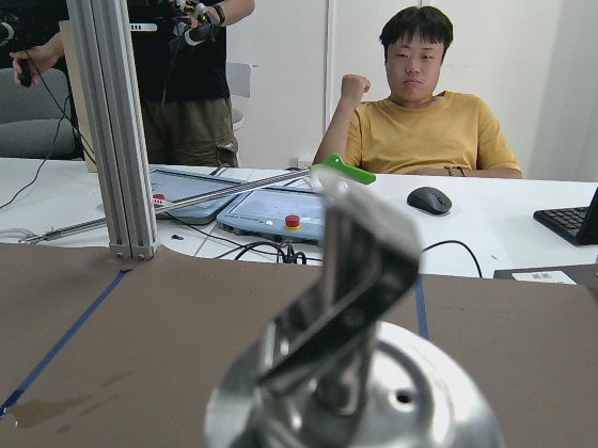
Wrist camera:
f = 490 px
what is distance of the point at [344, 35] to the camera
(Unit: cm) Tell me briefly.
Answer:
From where the picture was taken, the point at [344, 35] is about 237.6cm away.
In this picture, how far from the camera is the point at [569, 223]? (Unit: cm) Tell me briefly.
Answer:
The point at [569, 223] sits 102.2cm from the camera.
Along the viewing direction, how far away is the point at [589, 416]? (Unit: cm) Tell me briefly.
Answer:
The point at [589, 416] has a depth from the camera of 45.5cm.
